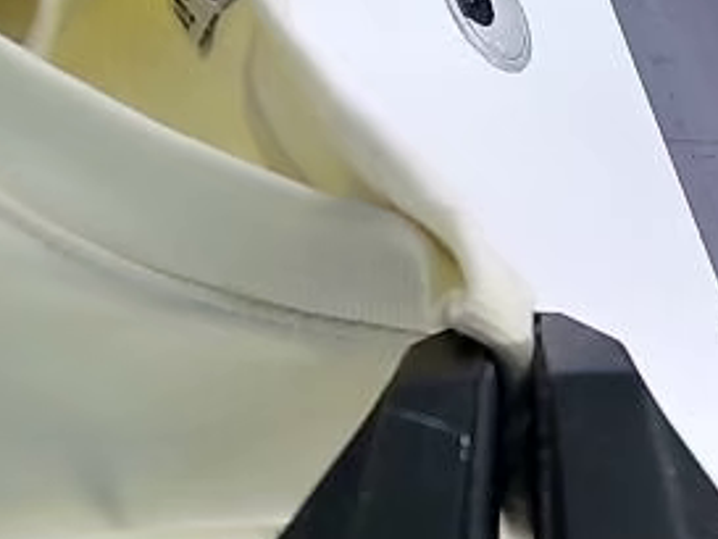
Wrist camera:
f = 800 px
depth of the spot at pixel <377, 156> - 3.8 in
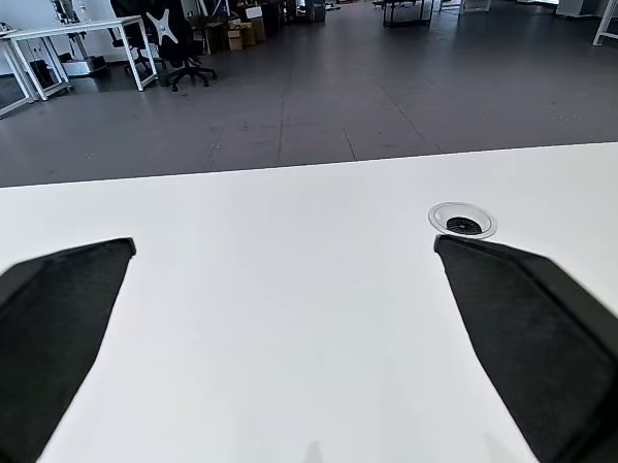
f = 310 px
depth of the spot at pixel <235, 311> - 10.8 in
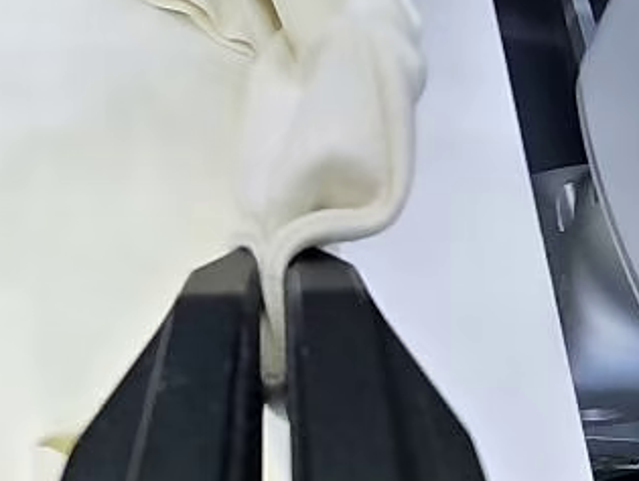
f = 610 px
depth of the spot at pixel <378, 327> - 2.7 in
